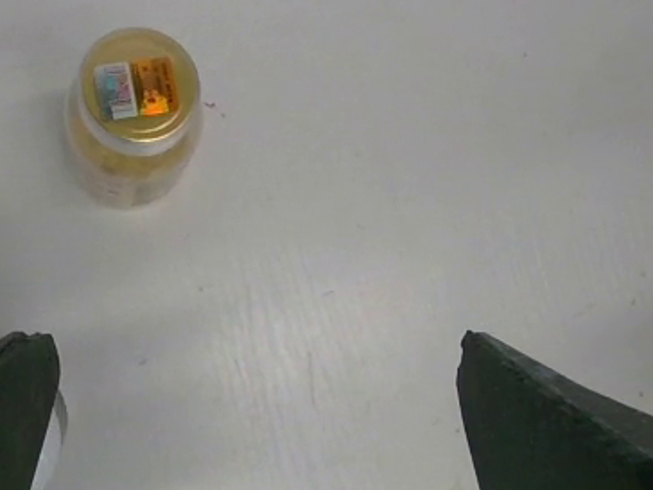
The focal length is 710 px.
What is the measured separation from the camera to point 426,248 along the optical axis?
35.2cm

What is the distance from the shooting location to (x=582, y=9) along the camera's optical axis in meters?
0.397

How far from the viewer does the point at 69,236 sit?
29.8 cm

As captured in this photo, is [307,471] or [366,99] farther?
[366,99]

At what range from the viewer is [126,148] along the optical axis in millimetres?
226

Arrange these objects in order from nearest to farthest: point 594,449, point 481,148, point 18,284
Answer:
point 594,449, point 18,284, point 481,148

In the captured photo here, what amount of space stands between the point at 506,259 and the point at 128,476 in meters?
0.211

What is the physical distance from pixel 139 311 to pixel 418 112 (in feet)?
0.554

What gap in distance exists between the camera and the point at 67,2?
0.309 meters

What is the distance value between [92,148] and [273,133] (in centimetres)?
11.6

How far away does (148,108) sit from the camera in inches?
8.71

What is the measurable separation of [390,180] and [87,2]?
16.5cm

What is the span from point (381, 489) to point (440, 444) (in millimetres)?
36

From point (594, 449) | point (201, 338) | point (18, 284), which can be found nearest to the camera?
point (594, 449)

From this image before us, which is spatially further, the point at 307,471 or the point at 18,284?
the point at 307,471

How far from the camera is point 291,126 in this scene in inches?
13.26

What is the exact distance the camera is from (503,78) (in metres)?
0.377

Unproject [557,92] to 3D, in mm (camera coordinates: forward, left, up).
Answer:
(386, -121, 80)

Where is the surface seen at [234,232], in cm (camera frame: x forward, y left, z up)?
(32.2, 4.3, 0.6)

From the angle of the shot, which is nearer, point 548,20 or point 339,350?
point 339,350

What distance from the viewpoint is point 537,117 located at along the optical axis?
14.98 inches

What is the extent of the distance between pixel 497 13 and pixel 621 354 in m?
0.189

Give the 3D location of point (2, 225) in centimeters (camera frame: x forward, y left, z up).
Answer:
(29.0, 13.9, 0.9)
